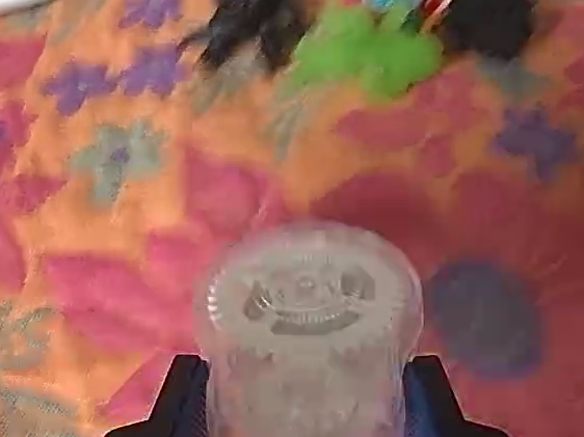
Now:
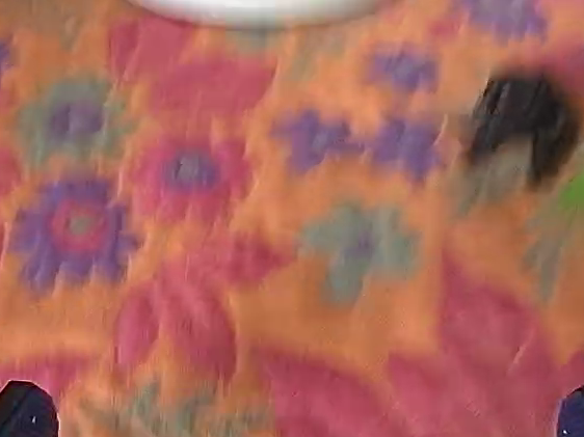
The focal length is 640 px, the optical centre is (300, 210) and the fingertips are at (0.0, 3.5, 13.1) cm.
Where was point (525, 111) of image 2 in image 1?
[242, 10]
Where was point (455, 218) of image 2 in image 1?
[197, 116]
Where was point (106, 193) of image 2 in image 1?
out of view
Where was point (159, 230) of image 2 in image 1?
out of view
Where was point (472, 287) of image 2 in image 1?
[214, 166]
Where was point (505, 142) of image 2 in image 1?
[237, 43]
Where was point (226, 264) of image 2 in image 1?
[12, 200]
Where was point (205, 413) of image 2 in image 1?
[8, 318]
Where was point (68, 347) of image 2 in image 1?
out of view
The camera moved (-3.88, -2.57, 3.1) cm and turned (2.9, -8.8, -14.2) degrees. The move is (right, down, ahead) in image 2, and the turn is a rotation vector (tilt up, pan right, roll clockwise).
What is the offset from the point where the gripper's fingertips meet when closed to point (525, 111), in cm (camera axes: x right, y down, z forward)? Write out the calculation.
In image 1: (242, 10)
Lens distortion: too large to triangulate
Estimated depth ≈ 18.6 cm
Right of the camera ≈ 6.9 cm
Down from the camera ≈ -3.0 cm
Offset = (right, down, depth) − fingertips = (6.9, -3.0, 18.6) − (0.0, 3.5, 13.1) = (6.9, -6.5, 5.5) cm
Would closing now pinch that exact spot? no
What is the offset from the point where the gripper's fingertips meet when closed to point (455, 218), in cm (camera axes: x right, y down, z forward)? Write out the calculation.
In image 1: (197, 116)
Lens distortion: small
Corrected for the turn = (197, 116) rotated by (-2.9, 8.8, 14.2) degrees = (317, 139)
Parallax in x = 317 − 455 = -138 px
Pixels from centre = 317 − 300 = 17 px
Depth = (focal length × move right − pixels from centre × move ahead) / parallax = (640 × (-3.88) − 17 × 3.1) / (-138) = (-2483.2 − 52.7) / (-138) = -2535.9 / (-138) = 18.4 cm
Right of the camera = (x − centre x) × depth / focal length = (455 − 300) × 18.4 / 640 = 4.5 cm
Down from the camera = (y − centre y) × depth / focal length = (218 − 210) × 18.4 / 640 = 0.2 cm
Offset = (right, down, depth) − fingertips = (4.5, 0.2, 18.4) − (0.0, 3.5, 13.1) = (4.5, -3.3, 5.3) cm
Would closing now pinch that exact spot? no
